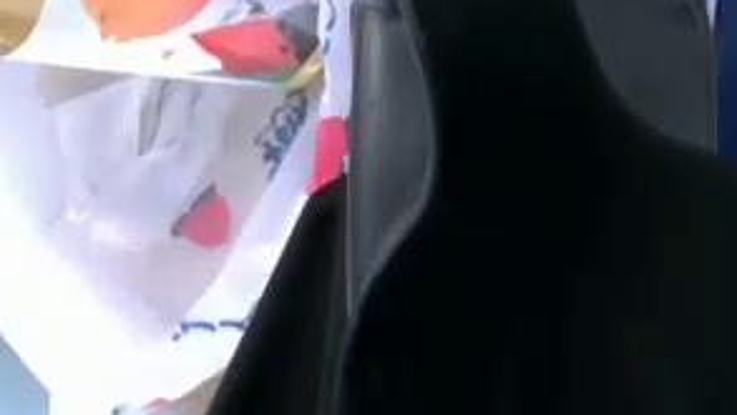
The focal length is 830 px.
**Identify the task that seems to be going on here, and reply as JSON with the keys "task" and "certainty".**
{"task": "unclear, possibly handling a white plastic bag with a colorful print", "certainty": "low"}

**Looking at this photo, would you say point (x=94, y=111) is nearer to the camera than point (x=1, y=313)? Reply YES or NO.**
NO

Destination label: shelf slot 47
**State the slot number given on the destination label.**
Slot 47

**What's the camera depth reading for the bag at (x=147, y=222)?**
That's 371 mm.

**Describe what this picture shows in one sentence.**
A large black shape, probably part of the gripper, fills much of the view, with a crinkled white bag printed with red and orange shapes on the left.

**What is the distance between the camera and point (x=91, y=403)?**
Its depth is about 301 mm.

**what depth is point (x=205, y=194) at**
Depth: 365 mm.

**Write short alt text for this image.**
Close-up of a printed white bag partly hidden by a dark object.

